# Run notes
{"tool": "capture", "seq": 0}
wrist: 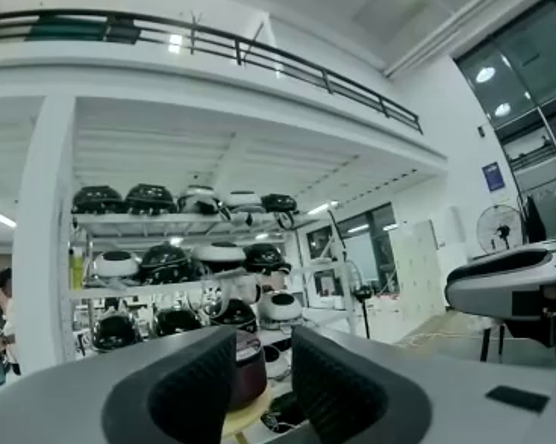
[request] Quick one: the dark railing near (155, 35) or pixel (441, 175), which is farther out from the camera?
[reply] pixel (441, 175)
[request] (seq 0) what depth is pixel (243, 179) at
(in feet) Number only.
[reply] 11.1
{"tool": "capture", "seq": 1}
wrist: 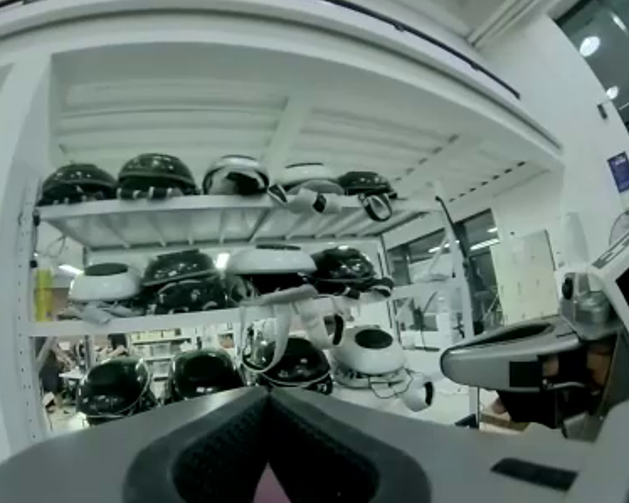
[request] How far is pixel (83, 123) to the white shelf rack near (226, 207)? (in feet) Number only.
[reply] 5.2
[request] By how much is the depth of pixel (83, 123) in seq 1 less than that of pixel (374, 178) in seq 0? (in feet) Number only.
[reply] 10.0
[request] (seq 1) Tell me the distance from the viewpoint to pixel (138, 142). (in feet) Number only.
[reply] 5.5
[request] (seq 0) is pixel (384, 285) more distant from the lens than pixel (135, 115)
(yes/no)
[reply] yes
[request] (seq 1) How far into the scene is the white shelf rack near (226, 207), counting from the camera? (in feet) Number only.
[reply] 2.9
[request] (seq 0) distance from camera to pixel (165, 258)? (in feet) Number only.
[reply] 4.1
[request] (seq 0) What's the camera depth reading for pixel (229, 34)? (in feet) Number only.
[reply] 6.7
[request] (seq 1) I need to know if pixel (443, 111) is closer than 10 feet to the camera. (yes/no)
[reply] yes
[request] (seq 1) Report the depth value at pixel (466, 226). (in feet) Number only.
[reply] 16.1
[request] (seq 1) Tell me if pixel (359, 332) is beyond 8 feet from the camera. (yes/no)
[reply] no
